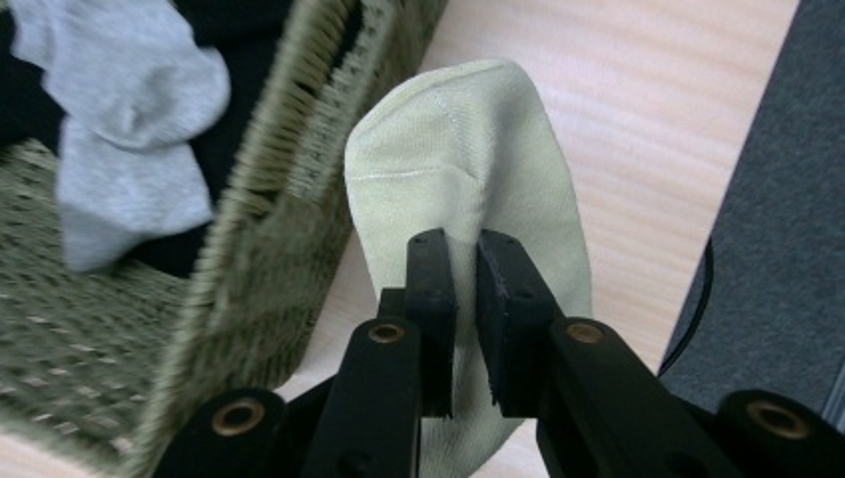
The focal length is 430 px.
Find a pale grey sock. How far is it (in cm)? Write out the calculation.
Position in the image: (132, 200)
Edge pixels: (56, 197), (203, 179)
Size in the image = √((203 − 56)² + (197 − 179)²) = 148 px
Real size ≈ 7.4 cm
Depth = focal length × real size / size in the image = 430 × 7.4 / 148 = 21.5 cm
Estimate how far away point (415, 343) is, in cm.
7.0
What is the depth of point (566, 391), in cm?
6.5
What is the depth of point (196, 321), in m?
0.11
